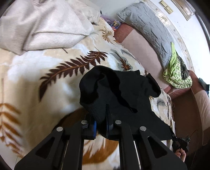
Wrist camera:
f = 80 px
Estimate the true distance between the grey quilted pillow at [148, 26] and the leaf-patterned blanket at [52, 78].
They're about 65.6 cm apart.
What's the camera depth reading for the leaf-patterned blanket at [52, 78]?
I'd say 12.3 cm.
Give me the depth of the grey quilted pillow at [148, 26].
Looks like 38.8 cm.
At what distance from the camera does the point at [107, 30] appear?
I'd estimate 43.6 cm.
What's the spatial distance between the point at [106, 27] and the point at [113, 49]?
They're about 26.2 cm apart.
